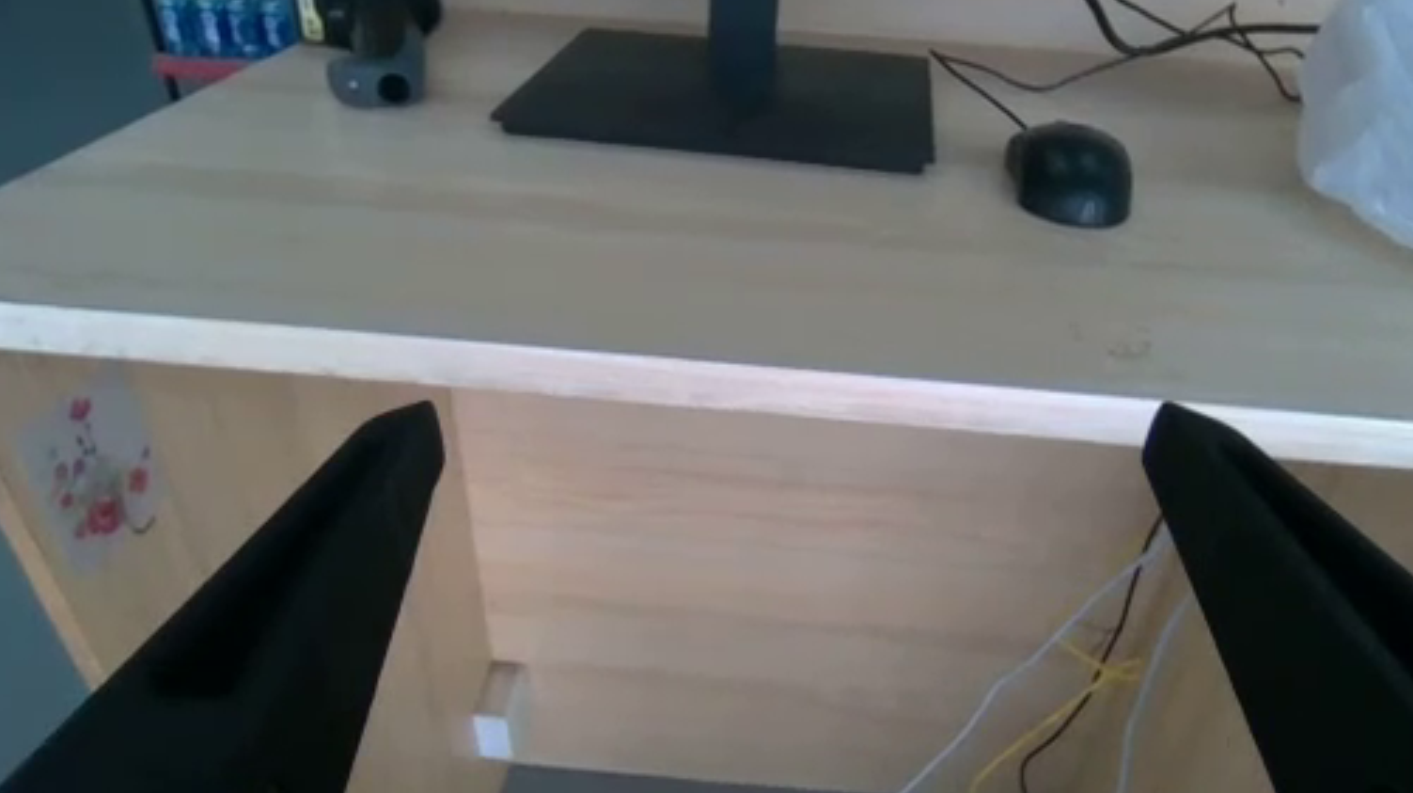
Would you say the mouse located at <1067, 159> is wider than 7.3 cm?
A: No
B: Yes
A: No
